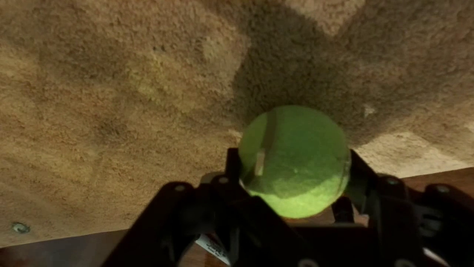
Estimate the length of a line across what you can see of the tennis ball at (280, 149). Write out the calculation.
True size ≈ 5.9 cm
Opposite edges: (248, 126), (341, 193)
Size in pixels = √((341 − 248)² + (193 − 126)²) = 115 px
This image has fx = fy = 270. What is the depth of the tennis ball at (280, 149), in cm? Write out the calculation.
Distance from the camera = focal length × true size / size in pixels = 270 × 5.9 / 115 = 13.9 cm
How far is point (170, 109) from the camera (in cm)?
17.5
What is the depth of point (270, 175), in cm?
13.2
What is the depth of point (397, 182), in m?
0.121
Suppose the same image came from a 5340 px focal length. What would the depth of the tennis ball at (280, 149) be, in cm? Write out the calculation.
Distance from the camera = focal length × true size / size in pixels = 5340 × 5.9 / 115 = 274.0 cm
